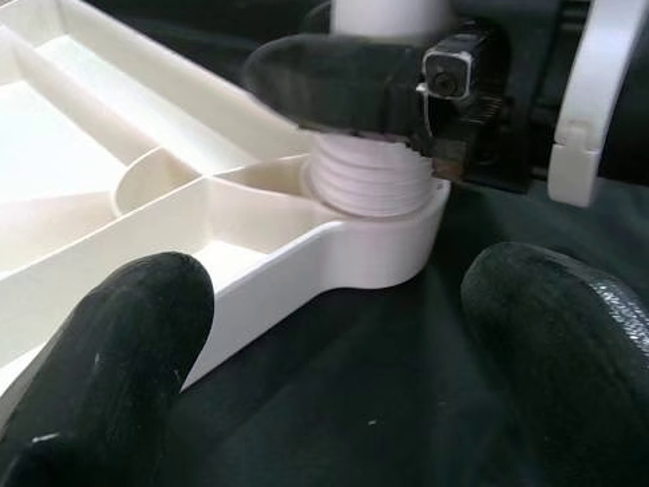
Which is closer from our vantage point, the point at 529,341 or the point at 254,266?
the point at 529,341

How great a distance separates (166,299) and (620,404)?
2.33 inches

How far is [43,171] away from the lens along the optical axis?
19.6 centimetres

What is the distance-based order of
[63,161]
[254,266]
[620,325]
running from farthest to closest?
[63,161]
[254,266]
[620,325]

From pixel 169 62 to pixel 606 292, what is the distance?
7.78 inches

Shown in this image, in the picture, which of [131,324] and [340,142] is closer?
[131,324]

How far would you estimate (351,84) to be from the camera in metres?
0.112

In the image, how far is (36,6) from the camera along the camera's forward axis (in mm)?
271

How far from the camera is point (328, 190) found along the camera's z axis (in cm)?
14.2

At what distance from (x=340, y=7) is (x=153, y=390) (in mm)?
91

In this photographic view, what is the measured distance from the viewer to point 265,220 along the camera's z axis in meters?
0.151

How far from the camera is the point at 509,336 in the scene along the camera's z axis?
84 mm

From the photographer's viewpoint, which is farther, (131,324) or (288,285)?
(288,285)

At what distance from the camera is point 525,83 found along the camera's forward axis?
0.101m

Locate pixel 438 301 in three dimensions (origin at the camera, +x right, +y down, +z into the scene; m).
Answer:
(0.031, 0.017, 0.154)

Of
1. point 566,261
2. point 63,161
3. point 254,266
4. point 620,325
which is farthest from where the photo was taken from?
point 63,161

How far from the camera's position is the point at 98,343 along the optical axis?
6.3 cm

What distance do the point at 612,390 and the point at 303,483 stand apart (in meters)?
0.076

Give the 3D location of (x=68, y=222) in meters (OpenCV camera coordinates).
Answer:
(-0.070, -0.005, 0.145)

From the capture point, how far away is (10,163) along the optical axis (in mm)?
200

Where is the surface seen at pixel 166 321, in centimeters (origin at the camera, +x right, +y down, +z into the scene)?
(-2.3, 1.2, 7.8)

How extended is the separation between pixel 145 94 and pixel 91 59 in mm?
50

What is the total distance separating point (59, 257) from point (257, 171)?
0.057m
